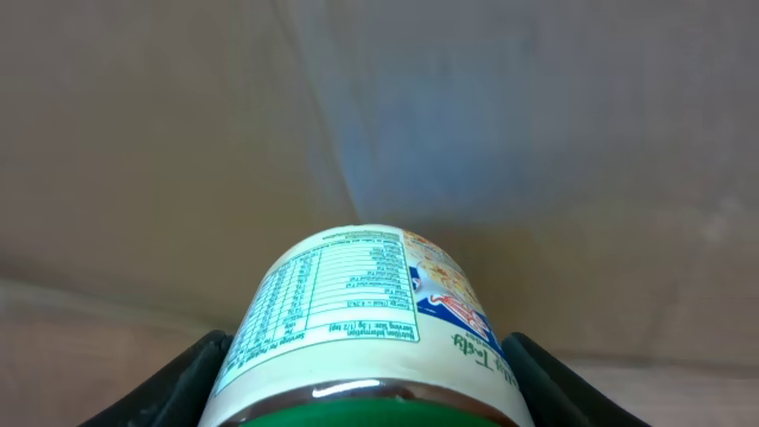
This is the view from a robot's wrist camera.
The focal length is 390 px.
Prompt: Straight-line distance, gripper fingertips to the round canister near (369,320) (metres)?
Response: 0.028

